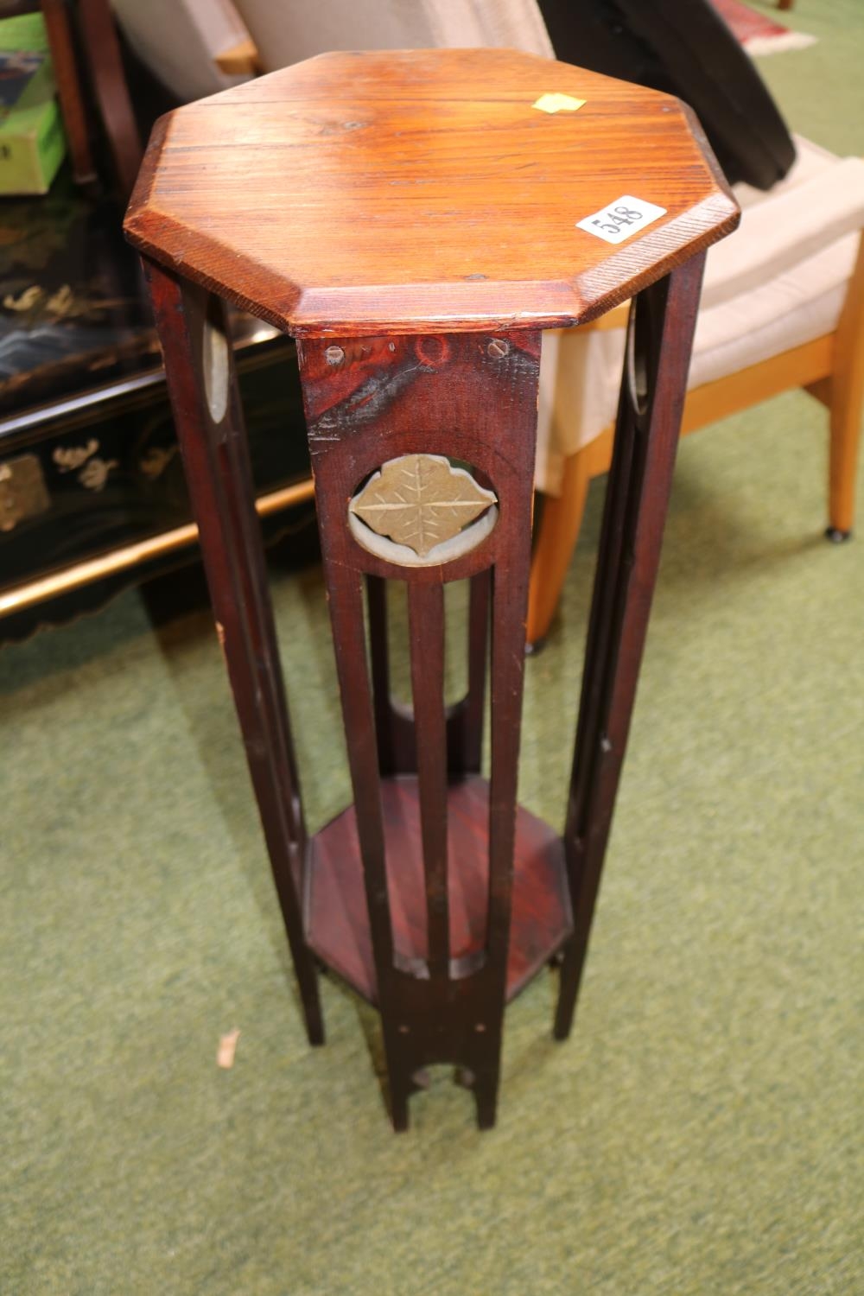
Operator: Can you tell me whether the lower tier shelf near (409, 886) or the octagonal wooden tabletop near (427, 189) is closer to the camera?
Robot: the octagonal wooden tabletop
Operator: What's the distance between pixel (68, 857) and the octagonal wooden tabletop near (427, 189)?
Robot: around 1.00 meters
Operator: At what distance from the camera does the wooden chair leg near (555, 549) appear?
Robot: around 1.85 meters
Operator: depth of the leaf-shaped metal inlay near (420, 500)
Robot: around 0.97 meters
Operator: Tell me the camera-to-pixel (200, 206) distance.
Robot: around 0.99 meters
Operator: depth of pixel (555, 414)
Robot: around 1.69 meters
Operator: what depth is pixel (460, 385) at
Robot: around 0.93 meters
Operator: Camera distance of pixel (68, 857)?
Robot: around 1.76 meters
